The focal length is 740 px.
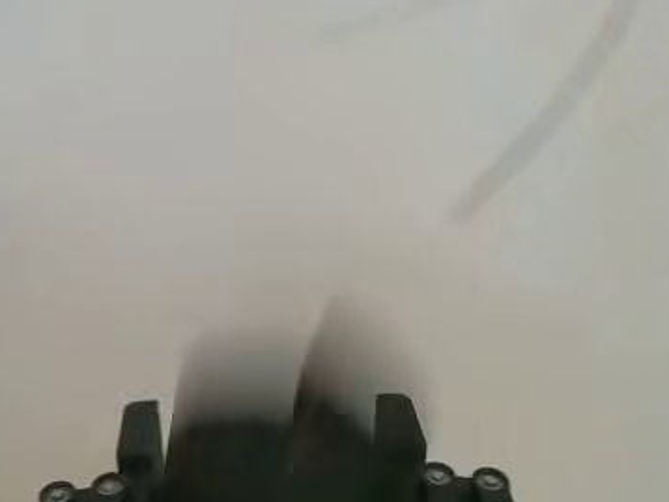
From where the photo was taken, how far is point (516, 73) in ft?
0.761

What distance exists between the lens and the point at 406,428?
0.162m

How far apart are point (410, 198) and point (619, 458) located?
142 millimetres

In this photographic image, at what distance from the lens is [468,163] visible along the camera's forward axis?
0.805 ft

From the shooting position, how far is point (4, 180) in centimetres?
24.8

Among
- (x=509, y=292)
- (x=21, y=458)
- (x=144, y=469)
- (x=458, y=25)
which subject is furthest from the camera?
(x=21, y=458)

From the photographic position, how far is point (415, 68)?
231 millimetres

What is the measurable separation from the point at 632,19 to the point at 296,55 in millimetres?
98

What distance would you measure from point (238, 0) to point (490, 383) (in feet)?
0.548

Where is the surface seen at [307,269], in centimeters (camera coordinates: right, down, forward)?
(-1.0, 0.7, 26.4)

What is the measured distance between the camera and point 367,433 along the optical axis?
0.161 metres

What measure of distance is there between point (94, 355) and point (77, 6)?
0.443 ft

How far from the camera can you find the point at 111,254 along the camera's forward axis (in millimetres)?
262

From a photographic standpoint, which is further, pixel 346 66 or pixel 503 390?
pixel 503 390

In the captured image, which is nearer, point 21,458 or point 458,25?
point 458,25

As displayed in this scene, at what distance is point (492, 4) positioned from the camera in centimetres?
22.2

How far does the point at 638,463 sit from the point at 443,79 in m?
0.177

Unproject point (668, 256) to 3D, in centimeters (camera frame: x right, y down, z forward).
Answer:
(11.1, 0.2, 26.3)

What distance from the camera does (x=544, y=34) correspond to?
0.744 feet

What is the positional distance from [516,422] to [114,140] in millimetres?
186

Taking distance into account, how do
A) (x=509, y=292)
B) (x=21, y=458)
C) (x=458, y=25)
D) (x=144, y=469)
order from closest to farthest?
1. (x=144, y=469)
2. (x=458, y=25)
3. (x=509, y=292)
4. (x=21, y=458)

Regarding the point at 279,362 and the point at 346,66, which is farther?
the point at 279,362

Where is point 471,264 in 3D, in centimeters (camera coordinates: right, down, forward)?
(4.7, 0.5, 26.3)
